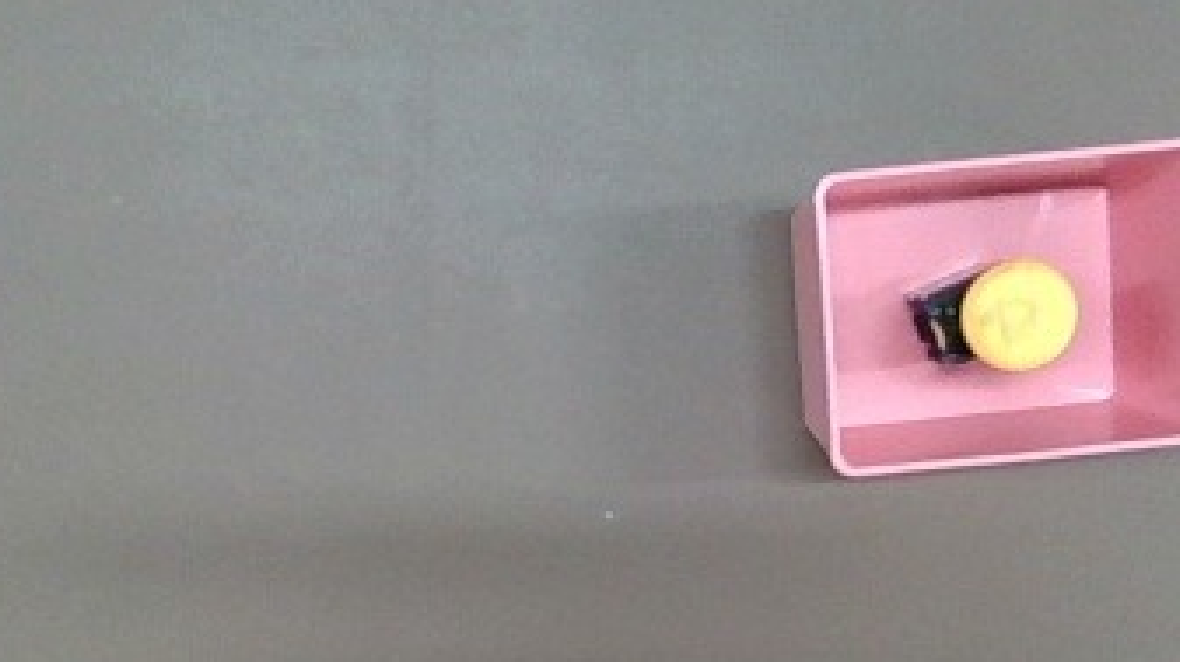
Want the pink bin @ (1122, 222) farther from the image centre? Push it from which side, left or right?
A) right B) left
Answer: B
Suppose a robot must pull the pink bin @ (1122, 222), not push it, so it lines up with the image centre. Which side of the pink bin @ (1122, 222) should the gripper hold, left or right?
A) left B) right
Answer: A
